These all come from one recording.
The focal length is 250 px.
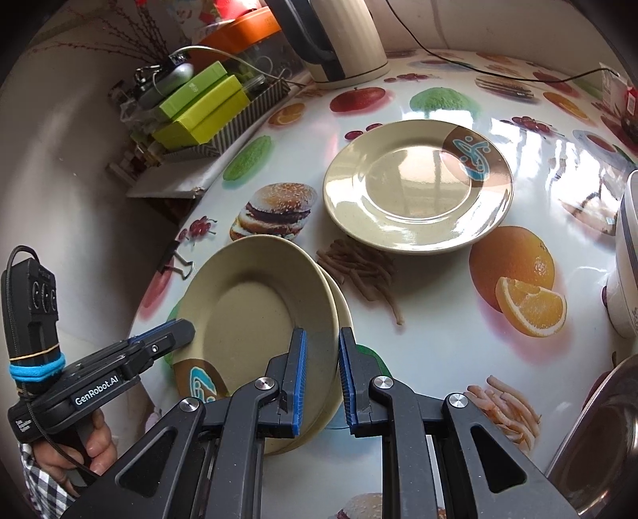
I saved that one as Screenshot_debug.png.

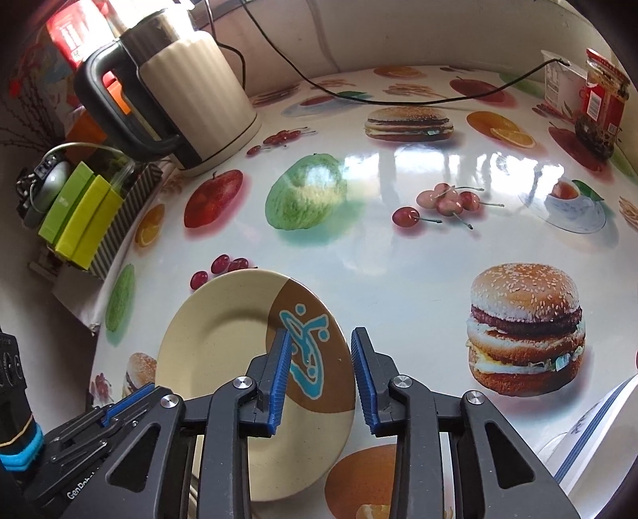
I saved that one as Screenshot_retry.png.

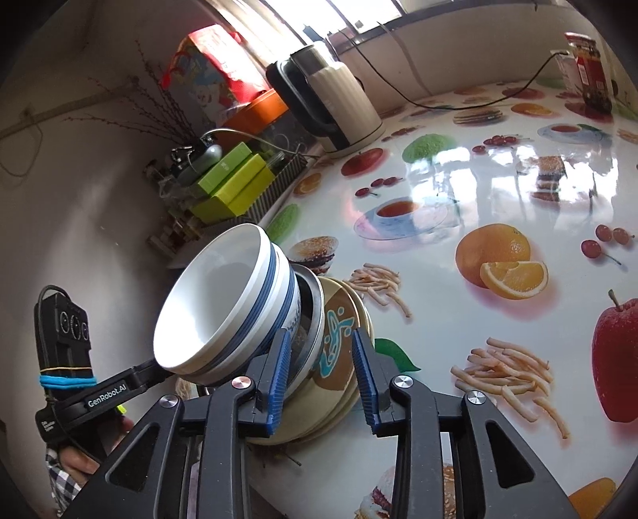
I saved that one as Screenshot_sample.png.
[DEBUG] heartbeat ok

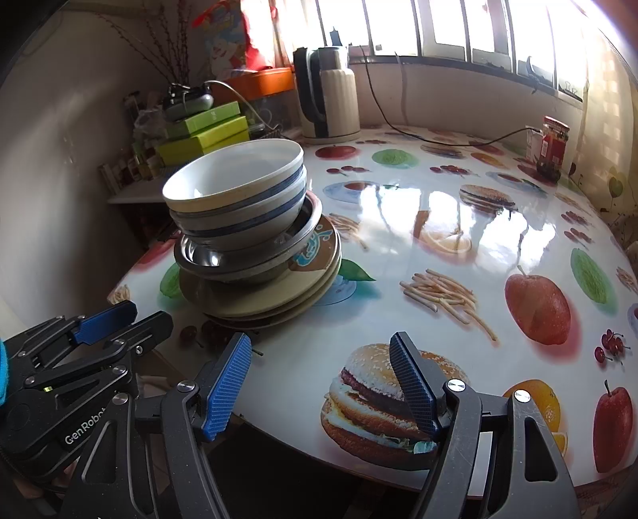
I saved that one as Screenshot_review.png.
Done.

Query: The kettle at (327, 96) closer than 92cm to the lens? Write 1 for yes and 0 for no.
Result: 1
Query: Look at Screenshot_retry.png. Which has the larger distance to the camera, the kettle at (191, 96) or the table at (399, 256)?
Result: Between the table at (399, 256) and the kettle at (191, 96), the one that lies farther from the camera is the kettle.
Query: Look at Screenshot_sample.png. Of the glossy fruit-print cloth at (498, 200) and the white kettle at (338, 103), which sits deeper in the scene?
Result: Ranking the glossy fruit-print cloth at (498, 200) and the white kettle at (338, 103) by depth, the farther comes out as the white kettle.
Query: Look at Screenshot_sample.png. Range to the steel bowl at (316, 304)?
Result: The steel bowl at (316, 304) appears at a camera distance of 14.9cm.
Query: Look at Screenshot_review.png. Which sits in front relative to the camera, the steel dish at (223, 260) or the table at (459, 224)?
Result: Of the steel dish at (223, 260) and the table at (459, 224), nearest the camera position is the steel dish.
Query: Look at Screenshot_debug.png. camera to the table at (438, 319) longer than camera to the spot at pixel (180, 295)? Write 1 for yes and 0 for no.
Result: 0
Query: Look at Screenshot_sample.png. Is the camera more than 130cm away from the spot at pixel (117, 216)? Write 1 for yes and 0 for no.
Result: 0
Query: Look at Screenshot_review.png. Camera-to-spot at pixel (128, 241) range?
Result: The spot at pixel (128, 241) has a depth from the camera of 84.0cm.
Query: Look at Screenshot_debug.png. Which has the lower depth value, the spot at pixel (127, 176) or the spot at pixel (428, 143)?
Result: Of the spot at pixel (428, 143) and the spot at pixel (127, 176), the one nearer the lens is the spot at pixel (428, 143).
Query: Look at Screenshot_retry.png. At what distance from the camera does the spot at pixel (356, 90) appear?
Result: The spot at pixel (356, 90) has a depth from the camera of 27.5cm.
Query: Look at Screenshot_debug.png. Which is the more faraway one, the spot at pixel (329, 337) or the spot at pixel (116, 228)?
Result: Comparing the spot at pixel (116, 228) and the spot at pixel (329, 337), the more distant object is the spot at pixel (116, 228).
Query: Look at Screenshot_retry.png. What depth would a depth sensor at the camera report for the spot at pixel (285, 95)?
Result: The camera sees the spot at pixel (285, 95) at a depth of 33.5cm.
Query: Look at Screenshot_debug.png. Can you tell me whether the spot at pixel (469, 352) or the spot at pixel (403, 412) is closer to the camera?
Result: Checking the spot at pixel (469, 352) against the spot at pixel (403, 412), the one with less depth is the spot at pixel (403, 412).
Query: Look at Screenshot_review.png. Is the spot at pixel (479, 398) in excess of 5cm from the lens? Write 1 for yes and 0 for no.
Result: 1
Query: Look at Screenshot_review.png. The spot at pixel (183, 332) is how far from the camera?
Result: From the lens, the spot at pixel (183, 332) is about 19.7cm away.
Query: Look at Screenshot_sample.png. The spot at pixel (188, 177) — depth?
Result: The z-distance from the camera to the spot at pixel (188, 177) is 50.7cm.
